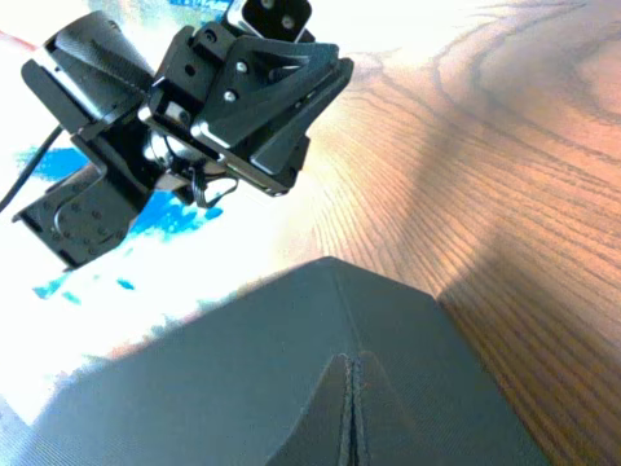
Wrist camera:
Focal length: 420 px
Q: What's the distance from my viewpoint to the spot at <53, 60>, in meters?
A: around 0.284 m
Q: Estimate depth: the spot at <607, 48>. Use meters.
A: around 0.205 m
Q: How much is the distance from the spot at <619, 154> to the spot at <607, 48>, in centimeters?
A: around 6.9 cm
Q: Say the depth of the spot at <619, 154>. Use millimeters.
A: around 178 mm
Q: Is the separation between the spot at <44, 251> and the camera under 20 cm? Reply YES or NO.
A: NO
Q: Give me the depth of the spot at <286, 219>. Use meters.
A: around 0.813 m
